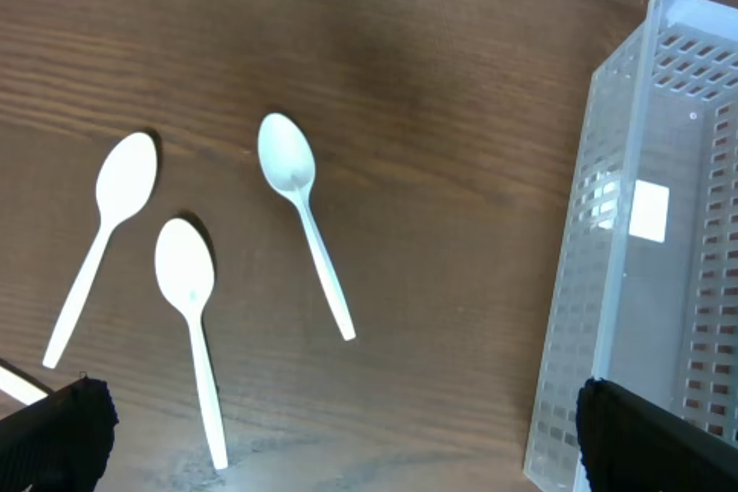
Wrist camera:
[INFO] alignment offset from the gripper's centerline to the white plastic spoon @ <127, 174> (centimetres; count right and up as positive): [-15, -4]
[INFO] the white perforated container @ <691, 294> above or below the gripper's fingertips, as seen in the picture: above
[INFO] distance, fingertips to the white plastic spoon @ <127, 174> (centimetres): 30
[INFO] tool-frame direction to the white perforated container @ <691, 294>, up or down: down
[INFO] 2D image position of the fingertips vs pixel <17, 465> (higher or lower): higher
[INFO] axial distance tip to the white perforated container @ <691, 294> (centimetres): 25
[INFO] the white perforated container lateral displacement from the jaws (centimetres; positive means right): 27
